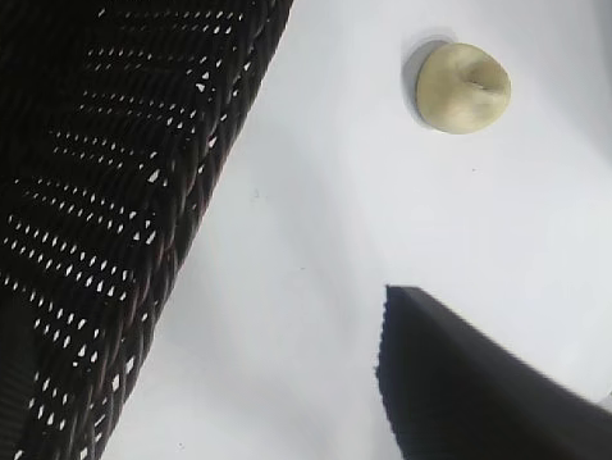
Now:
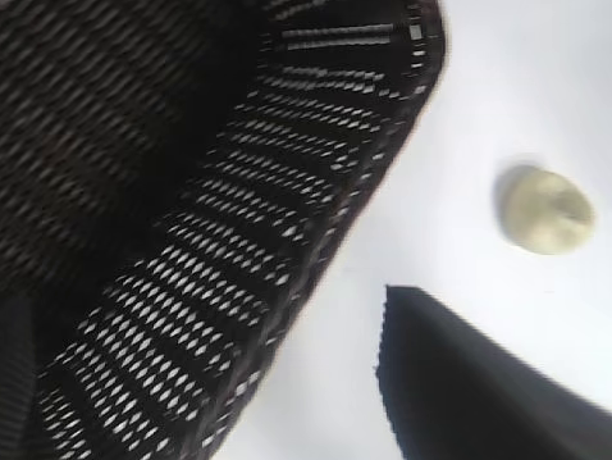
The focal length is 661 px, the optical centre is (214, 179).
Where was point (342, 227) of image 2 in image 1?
[216, 160]
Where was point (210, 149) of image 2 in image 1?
[57, 89]
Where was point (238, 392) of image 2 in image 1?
[117, 384]
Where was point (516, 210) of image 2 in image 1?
[428, 91]
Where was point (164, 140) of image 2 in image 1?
out of view
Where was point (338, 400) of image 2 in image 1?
[265, 335]
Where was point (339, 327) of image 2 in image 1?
[253, 258]
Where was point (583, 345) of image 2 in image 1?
[514, 218]
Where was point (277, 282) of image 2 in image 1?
[145, 242]
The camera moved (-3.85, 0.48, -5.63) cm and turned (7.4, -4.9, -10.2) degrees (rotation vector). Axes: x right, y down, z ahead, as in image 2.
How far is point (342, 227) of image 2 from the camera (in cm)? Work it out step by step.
Match in image 1: (216, 160)
Lens distortion: small
Without the rotation = (216, 160) rotated by (-7.4, 4.9, 10.2) degrees = (268, 251)
Shift in x = 268 - 342 = -74 px
Pixels from centre = 268 - 214 = 54 px
Depth = (focal length * move right - pixels from centre * move ahead) / shift = (661 * (-3.85) - 54 * (-5.63)) / (-74) = (-2544.85 - (-304.02)) / (-74) = -2240.83 / (-74) = 30.3 cm
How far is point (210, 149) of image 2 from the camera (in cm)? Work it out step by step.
Match in image 1: (57, 89)
Lens distortion: small
Without the rotation = (57, 89) rotated by (-7.4, 4.9, 10.2) degrees = (127, 155)
Shift in x = 127 - 210 = -83 px
Pixels from centre = 127 - 214 = -87 px
Depth = (focal length * move right - pixels from centre * move ahead) / shift = (661 * (-3.85) - (-87) * (-5.63)) / (-83) = (-2544.85 - 489.81) / (-83) = -3034.66 / (-83) = 36.6 cm
